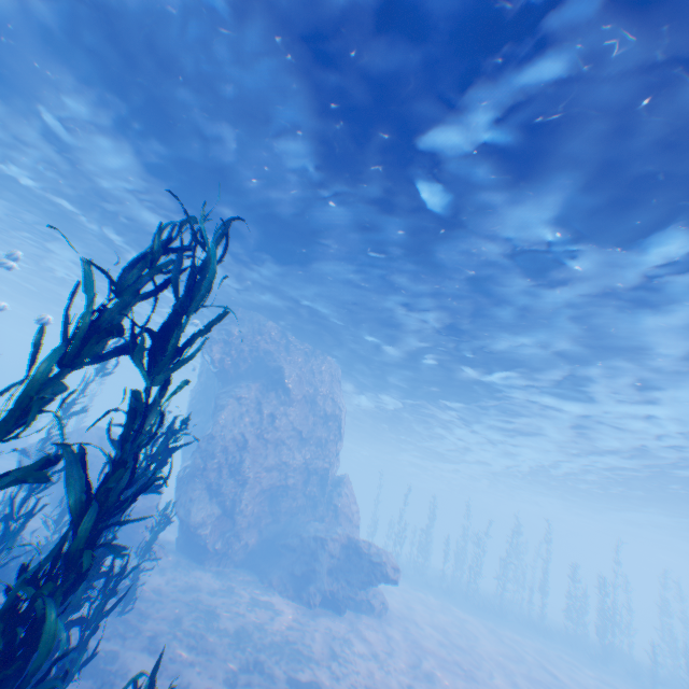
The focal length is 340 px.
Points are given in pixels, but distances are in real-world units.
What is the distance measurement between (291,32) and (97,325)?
7.22 metres

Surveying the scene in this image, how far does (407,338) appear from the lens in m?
17.6

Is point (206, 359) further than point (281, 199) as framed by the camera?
Yes

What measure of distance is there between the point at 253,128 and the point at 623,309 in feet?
41.1

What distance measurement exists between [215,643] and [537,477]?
120 ft

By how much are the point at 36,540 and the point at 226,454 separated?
7.12 metres

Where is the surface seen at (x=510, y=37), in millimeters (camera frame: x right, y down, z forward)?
(2946, -5444, 6102)

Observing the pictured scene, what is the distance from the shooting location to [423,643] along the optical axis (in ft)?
51.1

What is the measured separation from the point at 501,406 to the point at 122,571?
21.2 m

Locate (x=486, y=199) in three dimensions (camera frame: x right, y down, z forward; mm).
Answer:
(3750, -3835, 9125)

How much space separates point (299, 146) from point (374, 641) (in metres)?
18.0

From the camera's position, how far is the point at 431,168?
8.83 metres

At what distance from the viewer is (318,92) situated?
8.02 m

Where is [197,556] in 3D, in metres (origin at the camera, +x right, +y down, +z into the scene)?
(-6.70, 9.65, 15.71)

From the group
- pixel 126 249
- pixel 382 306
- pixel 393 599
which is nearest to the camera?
pixel 382 306

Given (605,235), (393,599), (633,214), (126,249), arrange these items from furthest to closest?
(393,599) > (126,249) > (605,235) > (633,214)

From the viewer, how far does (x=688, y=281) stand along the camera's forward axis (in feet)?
30.8

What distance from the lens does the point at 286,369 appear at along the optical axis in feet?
65.7

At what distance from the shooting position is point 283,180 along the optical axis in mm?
10766

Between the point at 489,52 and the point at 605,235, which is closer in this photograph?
the point at 489,52

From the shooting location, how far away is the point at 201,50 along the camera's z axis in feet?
26.3

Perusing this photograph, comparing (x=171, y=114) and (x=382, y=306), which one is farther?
(x=382, y=306)

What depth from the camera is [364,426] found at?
138 feet
